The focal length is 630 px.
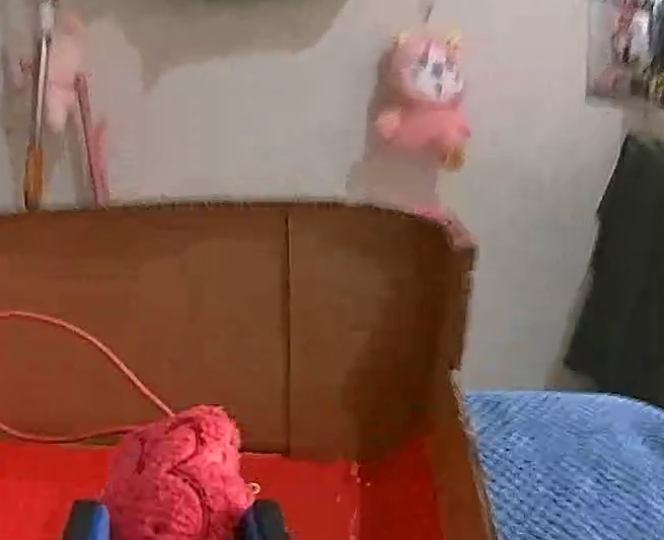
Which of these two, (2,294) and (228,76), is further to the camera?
(228,76)

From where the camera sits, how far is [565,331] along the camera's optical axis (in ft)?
4.47

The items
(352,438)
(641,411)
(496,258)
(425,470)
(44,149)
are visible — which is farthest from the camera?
(496,258)

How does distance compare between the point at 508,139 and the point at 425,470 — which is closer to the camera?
the point at 425,470

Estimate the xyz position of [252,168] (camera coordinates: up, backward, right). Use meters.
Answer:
(0.205, -1.237, -0.153)

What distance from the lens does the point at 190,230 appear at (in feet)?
0.86

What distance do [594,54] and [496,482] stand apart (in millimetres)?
1072

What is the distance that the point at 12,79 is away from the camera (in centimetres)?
114.2

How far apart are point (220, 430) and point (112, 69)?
1187 millimetres

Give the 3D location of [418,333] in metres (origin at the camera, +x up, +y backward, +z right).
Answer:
(-0.028, -0.285, 0.040)

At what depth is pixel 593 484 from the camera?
0.31 m

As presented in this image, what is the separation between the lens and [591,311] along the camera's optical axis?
1289 millimetres

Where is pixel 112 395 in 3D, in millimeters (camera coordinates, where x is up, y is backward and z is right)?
(-64, -297, -111)

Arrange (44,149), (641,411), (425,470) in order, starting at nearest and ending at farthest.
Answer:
(425,470), (641,411), (44,149)

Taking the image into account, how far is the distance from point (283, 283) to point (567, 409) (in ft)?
0.69

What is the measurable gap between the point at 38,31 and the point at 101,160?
0.31 m

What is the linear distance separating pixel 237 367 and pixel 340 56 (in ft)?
3.17

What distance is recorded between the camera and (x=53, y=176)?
1205 millimetres

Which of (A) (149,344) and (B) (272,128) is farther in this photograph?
(B) (272,128)

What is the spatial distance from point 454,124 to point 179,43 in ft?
1.76

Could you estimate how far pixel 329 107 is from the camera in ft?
3.88

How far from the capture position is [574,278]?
51.52 inches

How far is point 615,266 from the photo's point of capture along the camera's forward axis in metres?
1.18
